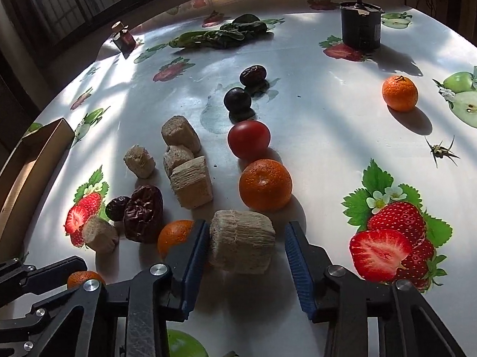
### Is the insect less or more of a hazard to an arm working on the right side of the view than to one on the left?
more

### Leave the rightmost of the two items and take the other. Which one gets taken, the insect or the red tomato at pixel (249, 136)?
the red tomato

